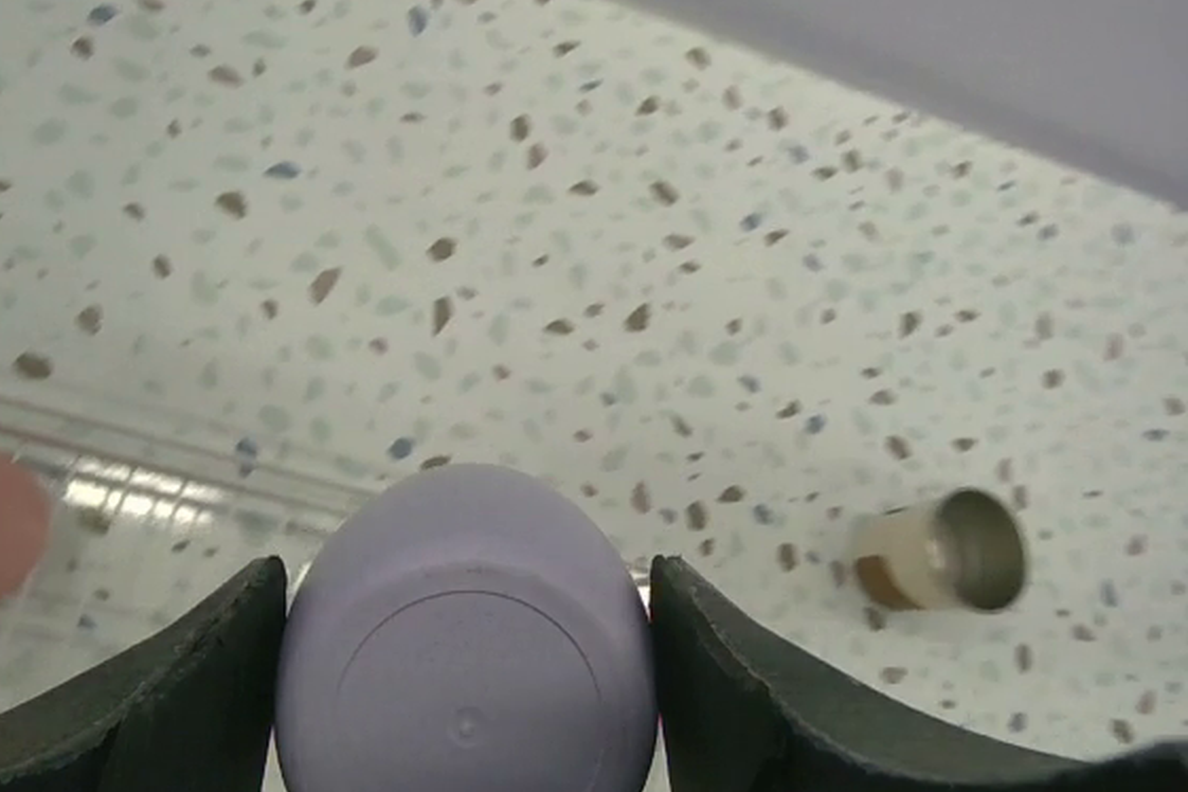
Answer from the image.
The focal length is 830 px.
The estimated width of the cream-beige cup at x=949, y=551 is 6.8 cm.
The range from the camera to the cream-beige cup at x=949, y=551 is 54.2 cm.
